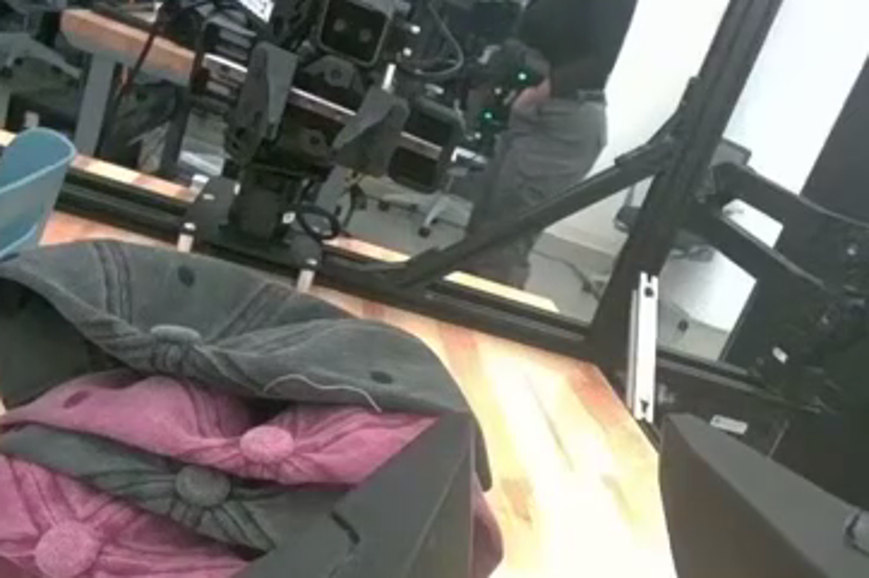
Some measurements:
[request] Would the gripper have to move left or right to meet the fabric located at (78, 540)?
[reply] Left
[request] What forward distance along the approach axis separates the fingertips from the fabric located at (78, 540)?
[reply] About 9.5 cm
